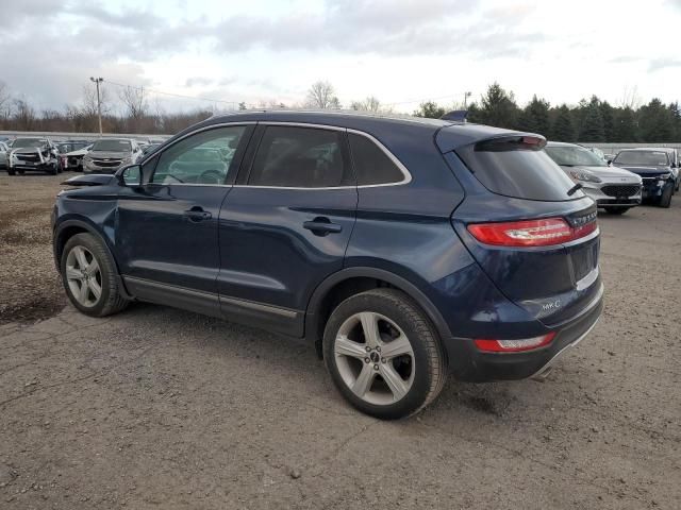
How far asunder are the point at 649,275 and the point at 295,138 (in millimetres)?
5374

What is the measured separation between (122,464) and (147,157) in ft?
8.02

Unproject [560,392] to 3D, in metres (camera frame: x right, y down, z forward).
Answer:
(1.45, 0.91, 3.59)

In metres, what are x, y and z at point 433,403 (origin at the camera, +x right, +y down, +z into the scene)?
(0.58, 0.93, 3.40)

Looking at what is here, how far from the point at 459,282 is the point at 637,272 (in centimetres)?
527

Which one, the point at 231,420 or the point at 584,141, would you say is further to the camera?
the point at 584,141

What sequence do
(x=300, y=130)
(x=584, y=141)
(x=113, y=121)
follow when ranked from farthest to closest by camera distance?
(x=113, y=121), (x=584, y=141), (x=300, y=130)

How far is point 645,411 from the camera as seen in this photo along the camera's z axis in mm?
3342

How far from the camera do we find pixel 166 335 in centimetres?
439

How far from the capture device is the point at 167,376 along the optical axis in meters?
3.66

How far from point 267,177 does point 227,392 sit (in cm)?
141

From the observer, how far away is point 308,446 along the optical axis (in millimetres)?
2896

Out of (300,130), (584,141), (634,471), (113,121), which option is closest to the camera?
(634,471)

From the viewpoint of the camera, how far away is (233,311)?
12.2 ft

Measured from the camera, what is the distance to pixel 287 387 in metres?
3.57

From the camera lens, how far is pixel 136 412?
3.18m

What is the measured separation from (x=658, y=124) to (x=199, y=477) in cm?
6247

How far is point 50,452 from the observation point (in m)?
2.77

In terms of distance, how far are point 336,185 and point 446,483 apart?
67.9 inches

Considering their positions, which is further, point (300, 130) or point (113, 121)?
point (113, 121)

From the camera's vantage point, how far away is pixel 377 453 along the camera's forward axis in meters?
2.87

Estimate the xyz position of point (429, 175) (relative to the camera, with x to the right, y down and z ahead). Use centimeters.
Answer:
(48, -43, 296)
